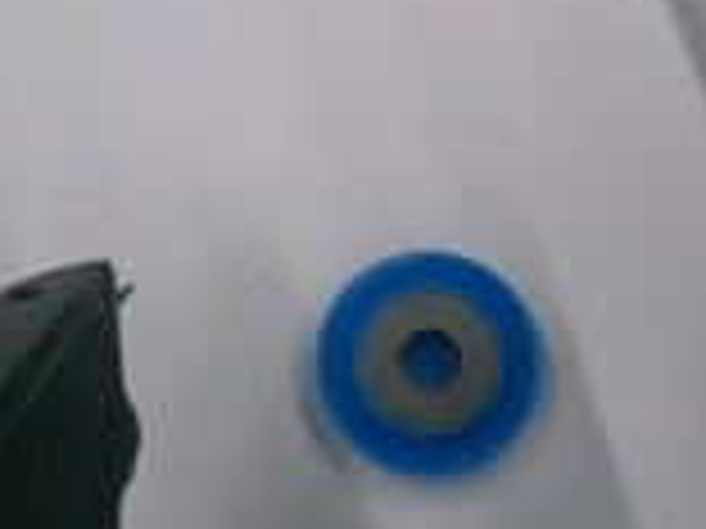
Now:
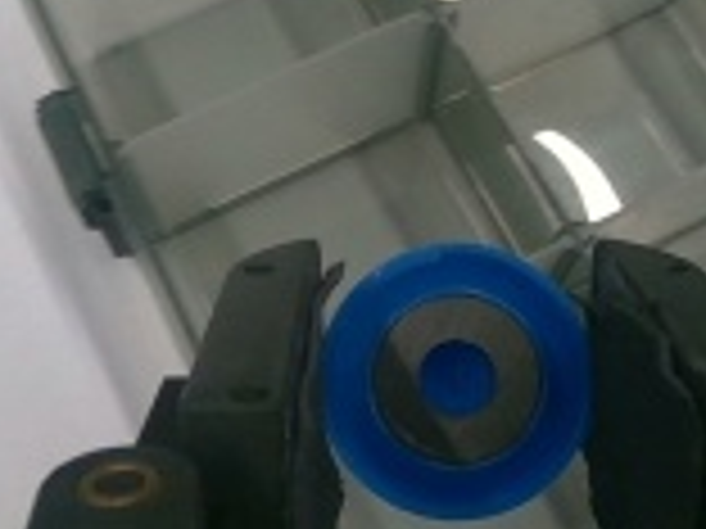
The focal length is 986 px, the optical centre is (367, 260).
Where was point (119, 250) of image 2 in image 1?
out of view
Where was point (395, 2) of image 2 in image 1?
out of view
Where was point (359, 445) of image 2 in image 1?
on the gripper
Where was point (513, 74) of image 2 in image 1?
out of view
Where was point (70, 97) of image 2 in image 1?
out of view
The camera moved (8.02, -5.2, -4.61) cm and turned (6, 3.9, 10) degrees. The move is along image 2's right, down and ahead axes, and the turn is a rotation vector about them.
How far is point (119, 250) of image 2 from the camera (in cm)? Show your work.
Match in image 1: out of view, so can't triangulate
Depth: about 19.6 cm
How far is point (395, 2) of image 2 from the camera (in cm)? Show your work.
Match in image 1: out of view, so can't triangulate
Depth: about 19.6 cm
